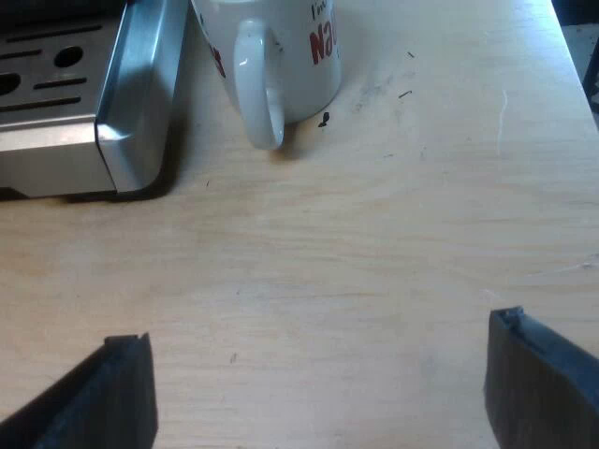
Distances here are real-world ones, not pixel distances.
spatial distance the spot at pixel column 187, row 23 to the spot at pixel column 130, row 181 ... 0.18 m
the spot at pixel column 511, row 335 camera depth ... 0.10 m
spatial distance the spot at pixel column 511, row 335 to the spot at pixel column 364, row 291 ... 0.21 m
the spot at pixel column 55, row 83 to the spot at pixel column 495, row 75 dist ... 0.28 m
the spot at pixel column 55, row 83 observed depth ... 0.35 m
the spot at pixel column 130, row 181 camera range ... 0.34 m
